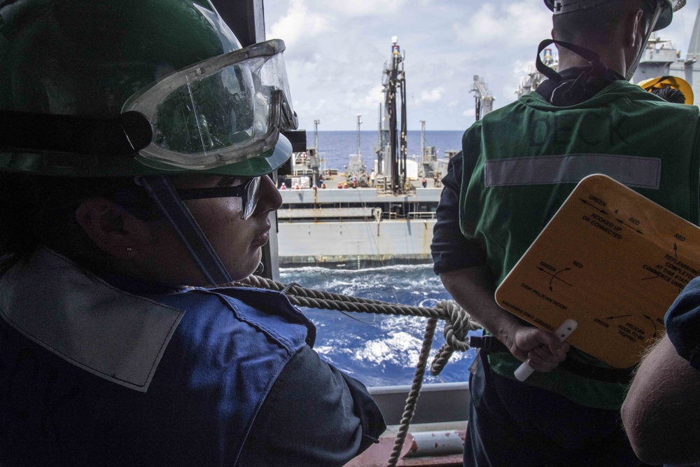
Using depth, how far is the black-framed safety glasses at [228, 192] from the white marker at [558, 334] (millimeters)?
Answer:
about 519 mm
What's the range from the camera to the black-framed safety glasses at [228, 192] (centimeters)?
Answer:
about 63.3 cm
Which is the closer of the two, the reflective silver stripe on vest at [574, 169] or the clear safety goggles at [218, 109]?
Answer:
the clear safety goggles
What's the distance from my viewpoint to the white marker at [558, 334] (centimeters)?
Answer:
about 82.4 cm
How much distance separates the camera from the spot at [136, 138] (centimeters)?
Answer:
about 57.3 cm
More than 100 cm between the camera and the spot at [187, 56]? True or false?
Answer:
false
